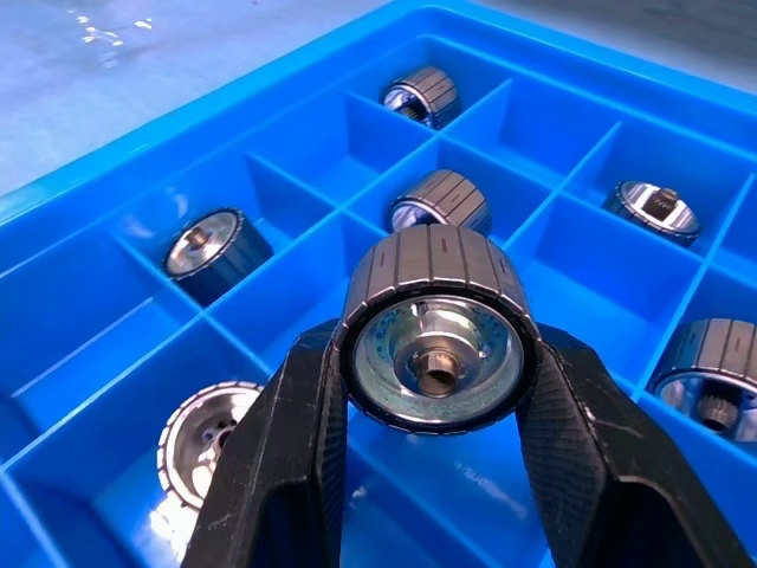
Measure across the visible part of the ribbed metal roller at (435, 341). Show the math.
True size ≈ 4.0 cm
Edges: (397, 233), (467, 430)
Apparent size = sqrt((467 - 397)^2 + (430 - 233)^2) = 209 px
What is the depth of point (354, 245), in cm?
15.9
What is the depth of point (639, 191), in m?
0.17
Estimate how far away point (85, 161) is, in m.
0.14
